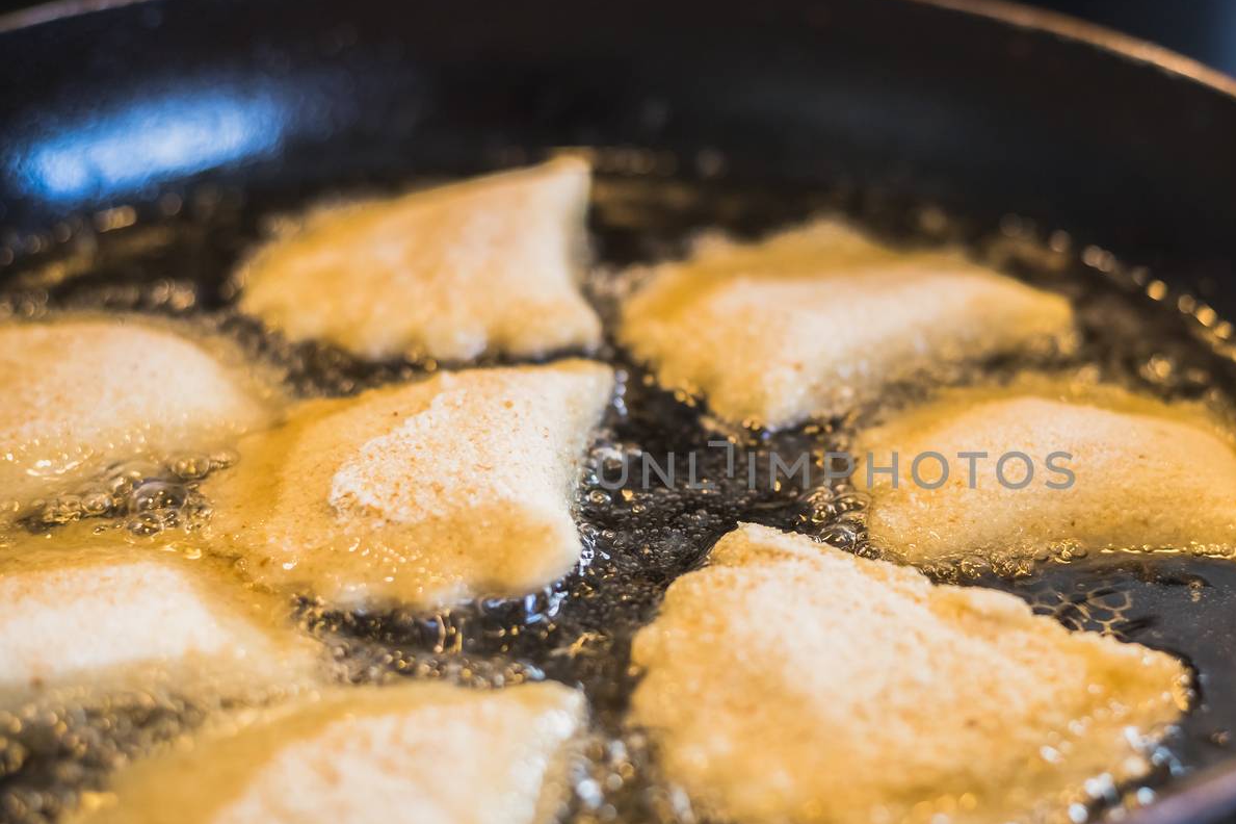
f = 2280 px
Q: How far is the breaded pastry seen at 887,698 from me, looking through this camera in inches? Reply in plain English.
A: Somewhere near 14 inches.
